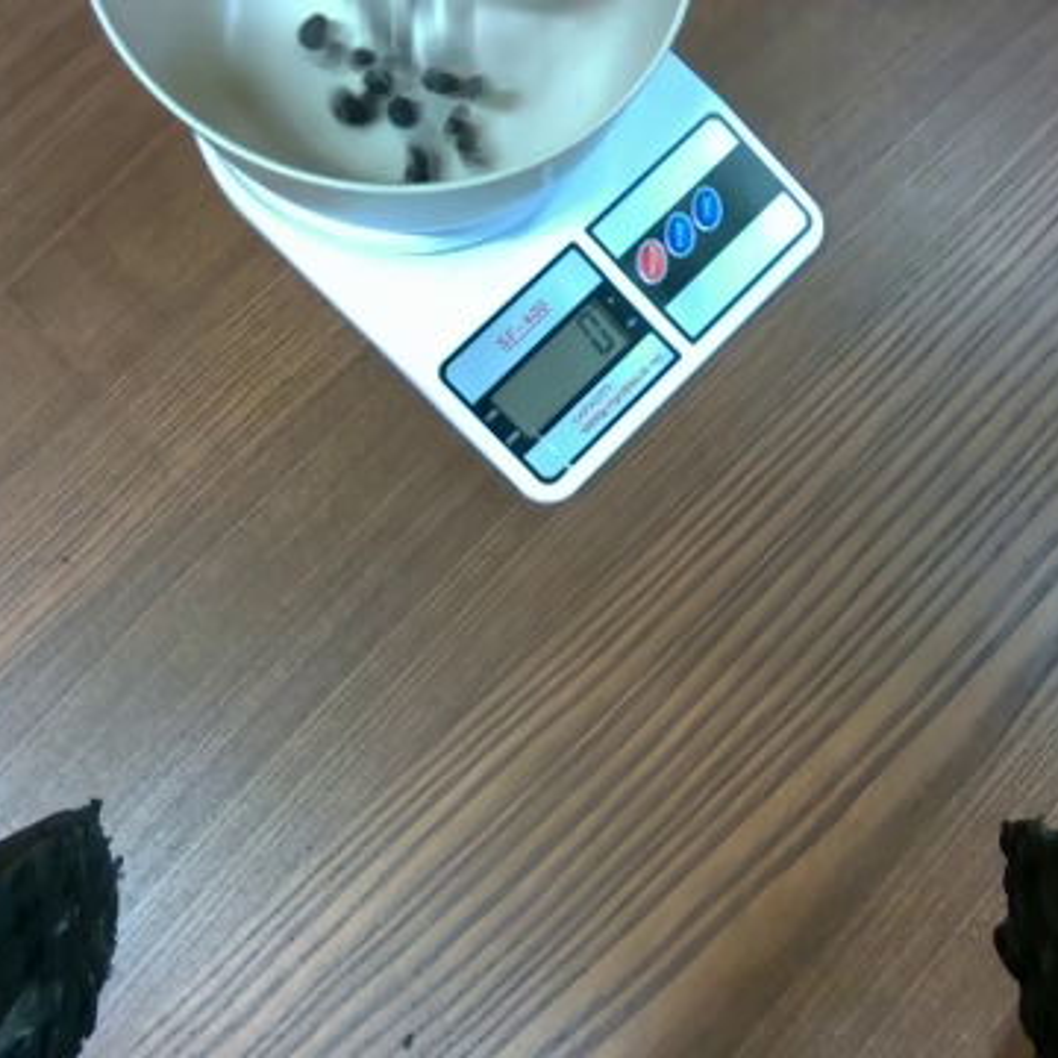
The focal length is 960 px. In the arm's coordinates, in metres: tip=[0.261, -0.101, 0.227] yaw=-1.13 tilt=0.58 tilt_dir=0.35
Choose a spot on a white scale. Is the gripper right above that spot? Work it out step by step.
White scale: at (553, 321)
Where the gripper would land: (532, 712)
Offset right in the image: about 0.004 m
Offset up in the image: about 0.133 m
Image right, in the arm's axes = (cos(yaw), sin(yaw)) = (cos(-1.13), sin(-1.13)) = (0.427, -0.904)
Image up, in the arm's axes = (-sin(yaw), cos(yaw)) = (0.904, 0.427)
Move = offset right * image right + offset up * image up = 0.004 * (0.427, -0.904) + 0.133 * (0.904, 0.427) = (0.122, 0.053) m
New position = tip + move = (0.261, -0.101) + (0.122, 0.053) = (0.383, -0.048) m
Distance to move = sqrt(0.122^2 + 0.053^2) = 0.133 m
Lined up (within 0.02 m)? 0.133 >= 0.02, so no
